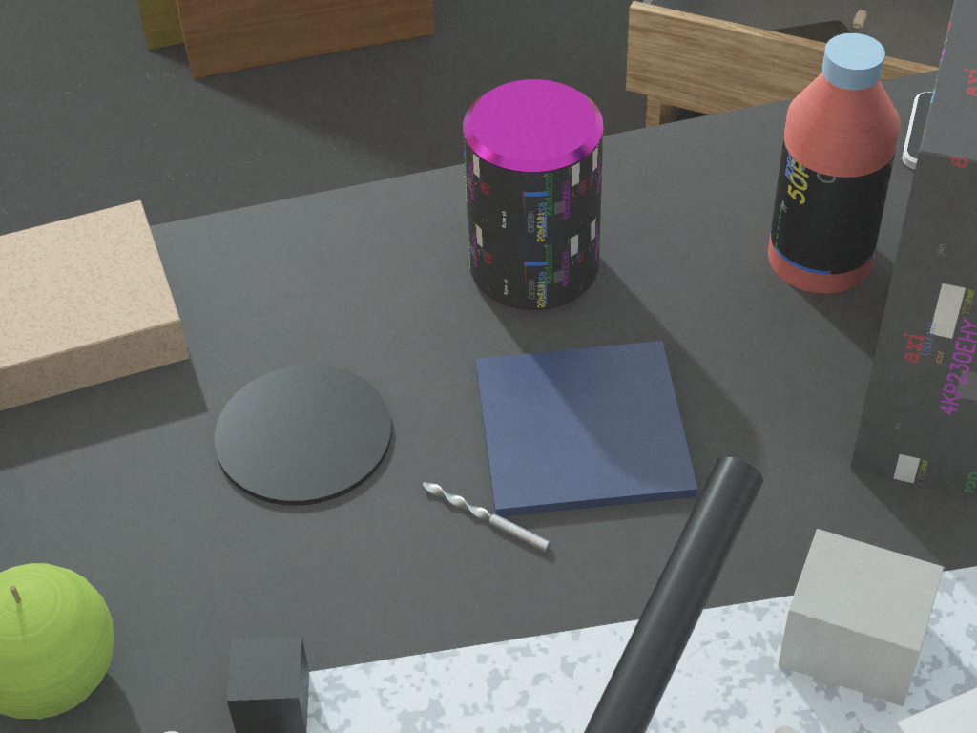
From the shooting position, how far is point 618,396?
2.882 ft

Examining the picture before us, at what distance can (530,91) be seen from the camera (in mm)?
888

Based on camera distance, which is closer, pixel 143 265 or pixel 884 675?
pixel 884 675

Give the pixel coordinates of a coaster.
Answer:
(302, 434)

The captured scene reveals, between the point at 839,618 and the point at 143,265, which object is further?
the point at 143,265

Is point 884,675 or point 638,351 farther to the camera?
point 638,351

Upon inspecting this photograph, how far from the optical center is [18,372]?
0.877 metres

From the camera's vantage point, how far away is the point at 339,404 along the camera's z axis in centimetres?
88.4

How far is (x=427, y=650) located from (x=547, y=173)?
0.819 feet

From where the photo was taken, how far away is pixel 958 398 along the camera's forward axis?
789 millimetres

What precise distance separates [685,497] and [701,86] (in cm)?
96.7

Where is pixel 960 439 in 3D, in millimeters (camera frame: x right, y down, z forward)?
(230, 36, 809)

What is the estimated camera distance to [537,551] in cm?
82.2

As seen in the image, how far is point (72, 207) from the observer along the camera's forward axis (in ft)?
6.825

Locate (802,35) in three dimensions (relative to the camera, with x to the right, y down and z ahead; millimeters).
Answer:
(343, -361, 1813)

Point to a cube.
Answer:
(268, 685)

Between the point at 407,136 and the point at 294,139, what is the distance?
5.81 inches

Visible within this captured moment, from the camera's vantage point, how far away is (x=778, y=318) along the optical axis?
92.3 cm

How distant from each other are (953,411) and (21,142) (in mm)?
1633
